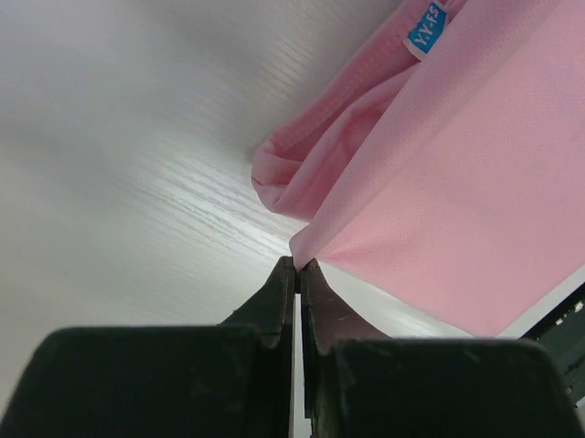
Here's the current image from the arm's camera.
Query: How much more distant from the viewpoint is pixel 408,193 than pixel 285,78, in inches? Just the number.
Result: 1.1
Query: Calculate the distance from pixel 408,193 to pixel 231,13. (Unit: inches) Just the number.
Result: 4.8
Query: Length of the straight line joining pixel 27,245 and pixel 164,156, in inches? Just the number.
Result: 3.5
